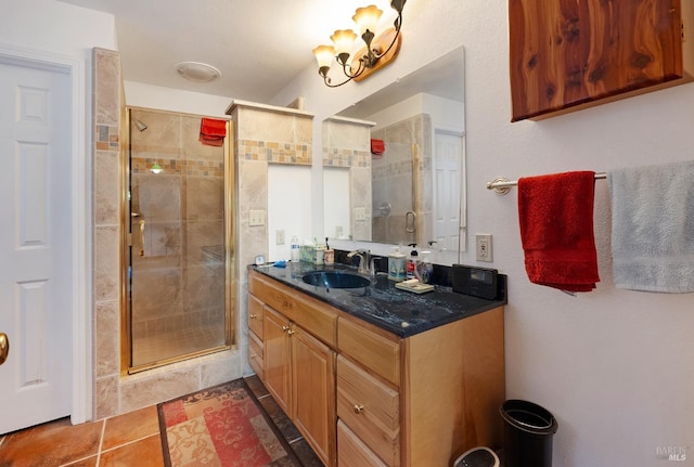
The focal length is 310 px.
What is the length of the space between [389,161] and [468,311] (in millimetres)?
978

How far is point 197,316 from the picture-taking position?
253 cm

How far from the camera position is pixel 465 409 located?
109cm

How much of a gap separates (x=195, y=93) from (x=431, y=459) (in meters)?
3.22

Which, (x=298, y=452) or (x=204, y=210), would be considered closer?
(x=298, y=452)

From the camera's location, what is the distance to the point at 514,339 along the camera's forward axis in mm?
1207

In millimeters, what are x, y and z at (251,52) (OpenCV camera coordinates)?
(-687, -1297, 2205)

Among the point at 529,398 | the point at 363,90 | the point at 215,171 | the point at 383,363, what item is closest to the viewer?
the point at 383,363

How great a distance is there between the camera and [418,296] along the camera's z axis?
1.31 meters

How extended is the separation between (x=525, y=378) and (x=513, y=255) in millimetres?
474

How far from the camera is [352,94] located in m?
2.01

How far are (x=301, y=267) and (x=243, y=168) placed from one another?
2.74 feet

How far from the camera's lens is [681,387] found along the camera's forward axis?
2.79ft

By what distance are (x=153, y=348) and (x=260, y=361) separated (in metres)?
0.87

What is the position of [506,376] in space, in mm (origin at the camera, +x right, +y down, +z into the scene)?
(640, 573, 1232)

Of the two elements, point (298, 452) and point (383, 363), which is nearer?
point (383, 363)

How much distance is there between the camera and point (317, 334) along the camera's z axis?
4.42 ft

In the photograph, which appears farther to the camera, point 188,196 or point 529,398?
point 188,196

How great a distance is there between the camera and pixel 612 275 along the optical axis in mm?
971

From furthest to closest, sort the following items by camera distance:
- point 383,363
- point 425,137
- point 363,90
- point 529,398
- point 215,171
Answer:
point 215,171
point 363,90
point 425,137
point 529,398
point 383,363

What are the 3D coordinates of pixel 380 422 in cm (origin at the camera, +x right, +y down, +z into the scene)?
(11, 62, 101)

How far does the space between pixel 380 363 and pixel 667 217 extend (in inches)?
34.6

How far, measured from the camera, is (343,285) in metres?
1.87
